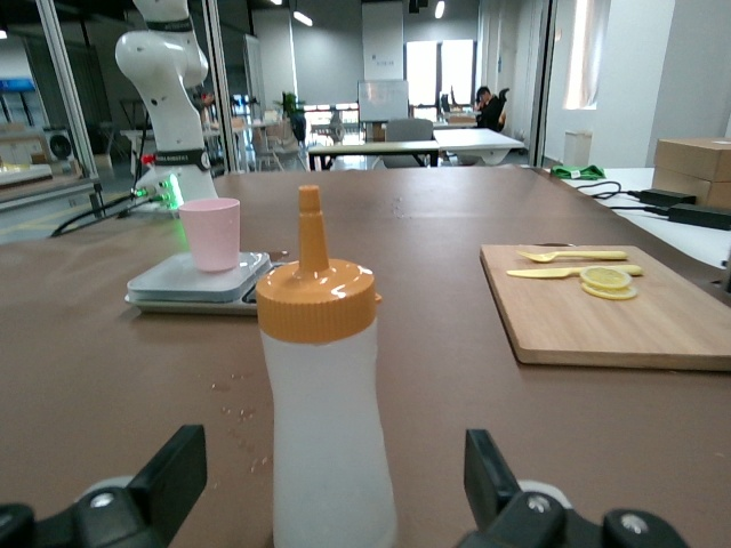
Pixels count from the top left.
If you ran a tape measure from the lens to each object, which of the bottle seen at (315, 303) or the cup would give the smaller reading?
the bottle
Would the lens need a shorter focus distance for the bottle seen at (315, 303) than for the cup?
yes
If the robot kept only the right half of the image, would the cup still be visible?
no
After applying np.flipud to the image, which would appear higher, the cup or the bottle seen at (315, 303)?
the bottle
